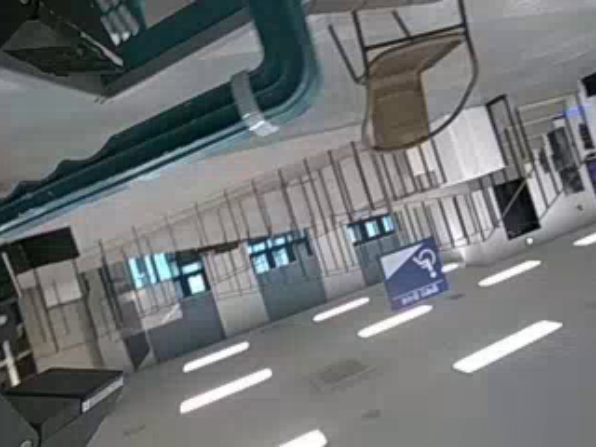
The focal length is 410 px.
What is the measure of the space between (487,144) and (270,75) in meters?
5.520

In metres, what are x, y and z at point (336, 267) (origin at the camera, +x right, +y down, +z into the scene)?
(0.666, 0.757, 6.952)

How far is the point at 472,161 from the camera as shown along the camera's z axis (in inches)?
194.46

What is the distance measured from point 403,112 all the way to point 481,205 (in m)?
4.842

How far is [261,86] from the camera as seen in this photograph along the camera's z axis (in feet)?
0.326

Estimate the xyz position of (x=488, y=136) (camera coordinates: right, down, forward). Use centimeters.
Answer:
(241.4, -109.8, 498.3)

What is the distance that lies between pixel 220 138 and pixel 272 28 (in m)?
0.030

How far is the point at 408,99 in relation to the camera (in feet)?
6.734

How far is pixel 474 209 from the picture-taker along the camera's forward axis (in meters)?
6.320

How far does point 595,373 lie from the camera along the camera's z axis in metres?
2.735

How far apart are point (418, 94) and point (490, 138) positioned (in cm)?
349.0

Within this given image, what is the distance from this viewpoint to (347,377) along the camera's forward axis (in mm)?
4103

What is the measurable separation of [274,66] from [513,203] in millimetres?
6775

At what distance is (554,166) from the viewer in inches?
226.45

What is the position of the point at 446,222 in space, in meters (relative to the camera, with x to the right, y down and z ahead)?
(2.420, -0.015, 6.476)

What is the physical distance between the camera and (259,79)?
0.100 m

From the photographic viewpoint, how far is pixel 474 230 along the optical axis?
6427mm
